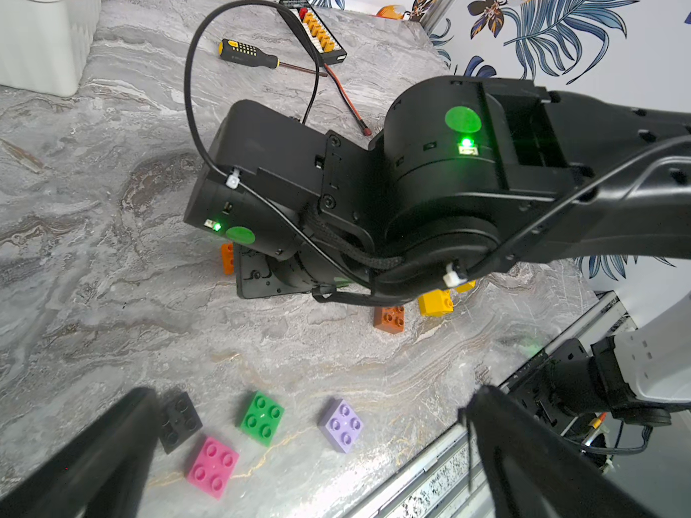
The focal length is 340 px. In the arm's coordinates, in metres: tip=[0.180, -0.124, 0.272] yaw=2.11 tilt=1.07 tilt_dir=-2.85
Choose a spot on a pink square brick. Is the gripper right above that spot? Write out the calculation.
Pink square brick: at (215, 462)
Going straight down, the gripper lands at: (200, 427)
Error right in the picture ≈ 0.017 m
Error up in the picture ≈ -0.023 m
Picture right, in the arm's axes = (cos(yaw), sin(yaw)) = (cos(2.11), sin(2.11)) = (-0.513, 0.858)
Picture up, in the arm's axes = (-sin(yaw), cos(yaw)) = (-0.858, -0.513)
Move = error right · picture right + error up · picture up = 0.017 · (-0.513, 0.858) + (-0.023) · (-0.858, -0.513) = (0.011, 0.026) m
New position = tip + move = (0.180, -0.124) + (0.011, 0.026) = (0.191, -0.098) m
Length of the move = √(0.011² + 0.026²) = 0.028 m
Lined up (within 0.02 m)? 0.028 ≥ 0.02, so no
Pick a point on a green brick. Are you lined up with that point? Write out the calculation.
Green brick: at (262, 418)
Going straight down, the gripper lands at: (200, 427)
Error right in the picture ≈ 0.053 m
Error up in the picture ≈ 0.008 m
Picture right, in the arm's axes = (cos(yaw), sin(yaw)) = (cos(2.11), sin(2.11)) = (-0.513, 0.858)
Picture up, in the arm's axes = (-sin(yaw), cos(yaw)) = (-0.858, -0.513)
Move = error right · picture right + error up · picture up = 0.053 · (-0.513, 0.858) + 0.008 · (-0.858, -0.513) = (-0.034, 0.041) m
New position = tip + move = (0.180, -0.124) + (-0.034, 0.041) = (0.146, -0.083) m
Length of the move = √((-0.034)² + 0.041²) = 0.053 m
Lined up (within 0.02 m)? 0.053 ≥ 0.02, so no
